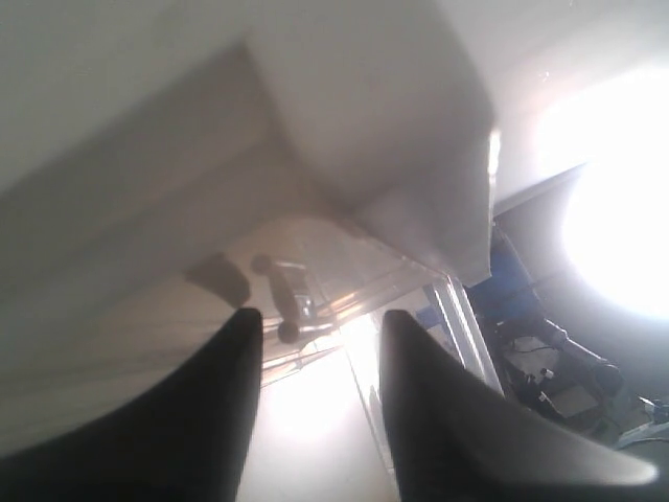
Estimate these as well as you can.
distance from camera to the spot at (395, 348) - 11cm
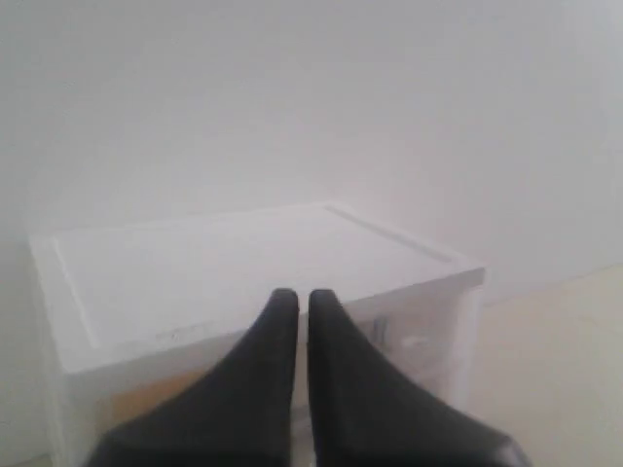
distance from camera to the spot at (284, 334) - 9cm
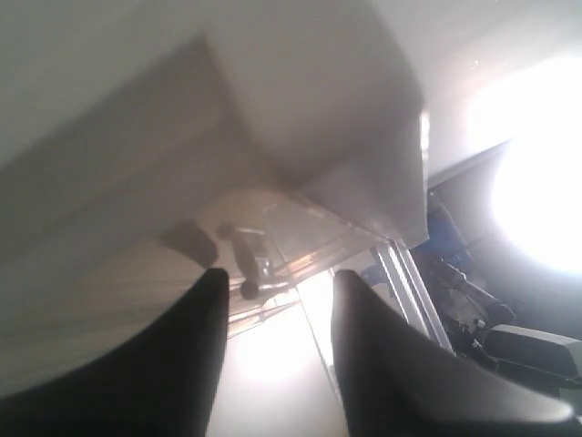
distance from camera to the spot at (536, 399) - 6cm
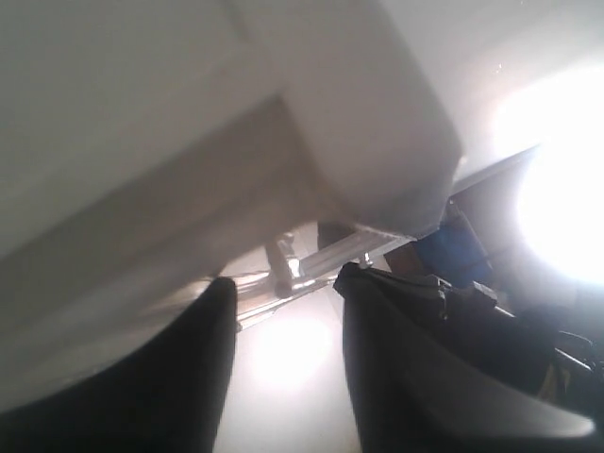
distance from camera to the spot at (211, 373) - 9cm
